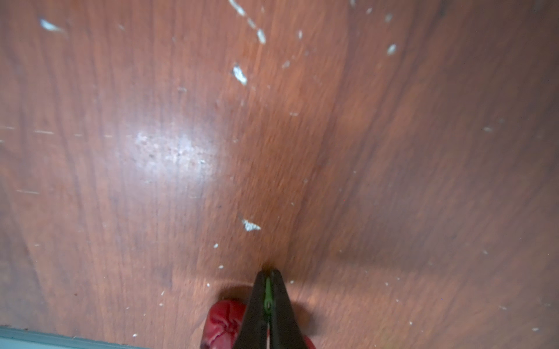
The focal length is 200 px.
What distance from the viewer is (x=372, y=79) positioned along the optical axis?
0.206ft

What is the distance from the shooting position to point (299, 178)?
0.250 feet

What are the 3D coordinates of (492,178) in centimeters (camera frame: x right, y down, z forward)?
(8.7, 0.3, 7.6)

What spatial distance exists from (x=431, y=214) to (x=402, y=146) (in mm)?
34

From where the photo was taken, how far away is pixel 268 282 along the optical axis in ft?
0.278

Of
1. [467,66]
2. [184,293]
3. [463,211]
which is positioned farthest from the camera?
[184,293]

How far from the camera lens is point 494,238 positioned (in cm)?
8.7

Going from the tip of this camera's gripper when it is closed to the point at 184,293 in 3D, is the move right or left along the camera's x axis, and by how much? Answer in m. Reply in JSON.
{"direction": "left", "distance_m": 0.043}

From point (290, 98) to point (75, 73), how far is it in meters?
0.070

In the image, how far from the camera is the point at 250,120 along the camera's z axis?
0.068 meters

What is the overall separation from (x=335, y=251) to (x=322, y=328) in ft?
0.180

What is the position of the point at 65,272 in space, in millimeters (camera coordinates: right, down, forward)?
(-103, 49, 99)

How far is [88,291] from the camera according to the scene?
0.341 feet

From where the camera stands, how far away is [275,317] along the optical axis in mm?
66

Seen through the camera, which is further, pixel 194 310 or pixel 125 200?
pixel 194 310

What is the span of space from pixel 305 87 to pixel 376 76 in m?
0.022

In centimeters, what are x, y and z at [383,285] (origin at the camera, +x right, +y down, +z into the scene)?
(5.8, 5.4, 9.8)

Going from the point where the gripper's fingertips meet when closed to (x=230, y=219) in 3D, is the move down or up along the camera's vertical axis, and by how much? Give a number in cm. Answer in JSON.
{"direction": "up", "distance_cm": 3.1}

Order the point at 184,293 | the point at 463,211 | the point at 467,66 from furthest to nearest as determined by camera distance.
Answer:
the point at 184,293, the point at 463,211, the point at 467,66

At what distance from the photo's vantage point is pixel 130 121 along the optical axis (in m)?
0.069

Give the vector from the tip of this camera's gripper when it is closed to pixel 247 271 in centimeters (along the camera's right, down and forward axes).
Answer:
(-0.9, -0.4, 0.1)

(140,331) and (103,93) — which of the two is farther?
(140,331)

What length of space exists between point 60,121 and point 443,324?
20.2cm

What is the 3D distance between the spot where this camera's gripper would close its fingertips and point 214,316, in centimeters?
3.0

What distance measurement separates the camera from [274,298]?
0.245 ft

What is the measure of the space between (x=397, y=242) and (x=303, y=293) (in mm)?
51

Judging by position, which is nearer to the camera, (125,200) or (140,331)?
(125,200)
